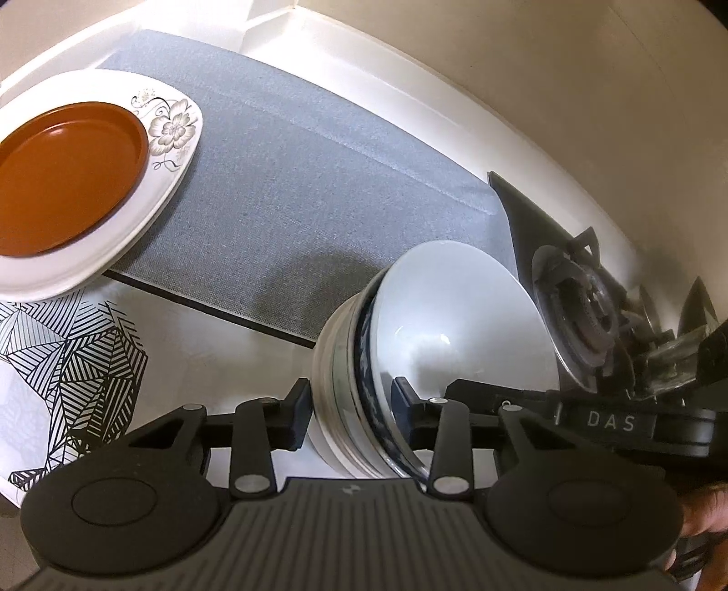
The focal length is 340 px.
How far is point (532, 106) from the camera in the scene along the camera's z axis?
409mm

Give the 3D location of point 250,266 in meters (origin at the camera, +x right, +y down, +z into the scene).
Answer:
(-0.070, -0.026, 0.215)

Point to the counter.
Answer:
(254, 363)

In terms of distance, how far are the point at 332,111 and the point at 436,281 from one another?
10.16 inches

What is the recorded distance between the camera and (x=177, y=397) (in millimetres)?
161

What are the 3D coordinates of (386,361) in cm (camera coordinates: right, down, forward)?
(1.5, 2.9, 17.4)

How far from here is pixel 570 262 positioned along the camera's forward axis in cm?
30.0

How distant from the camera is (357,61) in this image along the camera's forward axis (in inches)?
15.92

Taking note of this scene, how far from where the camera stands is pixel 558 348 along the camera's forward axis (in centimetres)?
32.7

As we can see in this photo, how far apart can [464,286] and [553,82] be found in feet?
1.463

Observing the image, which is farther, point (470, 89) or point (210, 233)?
point (470, 89)

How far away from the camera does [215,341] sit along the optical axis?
184 millimetres

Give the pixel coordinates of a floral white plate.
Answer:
(173, 132)

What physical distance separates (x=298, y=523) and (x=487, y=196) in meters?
0.408

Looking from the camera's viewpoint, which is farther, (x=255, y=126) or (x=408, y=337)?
(x=255, y=126)

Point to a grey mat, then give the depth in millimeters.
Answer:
(283, 181), 256 millimeters

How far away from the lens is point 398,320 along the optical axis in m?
0.176

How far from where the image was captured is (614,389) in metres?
0.304

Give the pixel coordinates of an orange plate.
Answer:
[64, 177]

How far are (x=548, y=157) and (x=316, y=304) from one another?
0.493 m

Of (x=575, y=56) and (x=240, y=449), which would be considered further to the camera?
(x=575, y=56)
